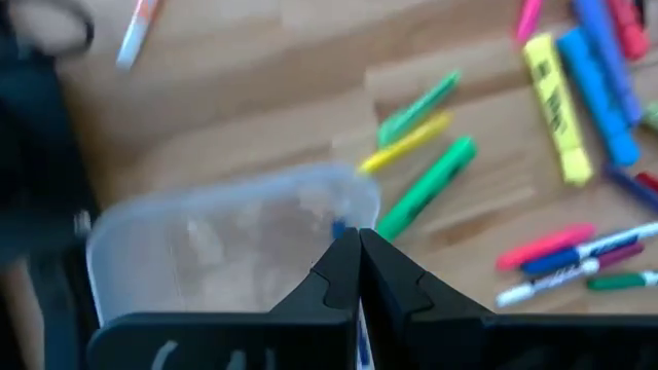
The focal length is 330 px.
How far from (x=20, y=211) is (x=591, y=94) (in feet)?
1.366

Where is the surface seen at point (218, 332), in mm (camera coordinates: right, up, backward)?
(-12, -15, -34)

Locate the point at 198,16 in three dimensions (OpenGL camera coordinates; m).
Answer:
(-0.094, 0.121, -0.233)

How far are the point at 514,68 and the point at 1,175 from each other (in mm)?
362

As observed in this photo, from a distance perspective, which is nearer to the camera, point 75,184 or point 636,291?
point 75,184

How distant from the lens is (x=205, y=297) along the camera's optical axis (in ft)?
0.780

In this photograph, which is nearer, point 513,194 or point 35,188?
point 35,188

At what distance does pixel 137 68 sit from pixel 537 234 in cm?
33.4

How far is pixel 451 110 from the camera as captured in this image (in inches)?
10.40

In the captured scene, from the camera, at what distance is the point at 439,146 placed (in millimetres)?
263

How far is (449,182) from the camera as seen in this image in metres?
0.266

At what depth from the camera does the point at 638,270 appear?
0.294 metres

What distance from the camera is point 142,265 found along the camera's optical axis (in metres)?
0.231

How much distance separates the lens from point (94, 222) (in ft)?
0.704

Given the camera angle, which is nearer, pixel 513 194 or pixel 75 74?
pixel 75 74

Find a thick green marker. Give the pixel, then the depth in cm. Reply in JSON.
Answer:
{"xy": [426, 187], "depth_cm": 24.8}

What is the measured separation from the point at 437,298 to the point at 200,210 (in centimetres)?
20.8

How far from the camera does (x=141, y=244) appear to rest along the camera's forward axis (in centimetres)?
23.1
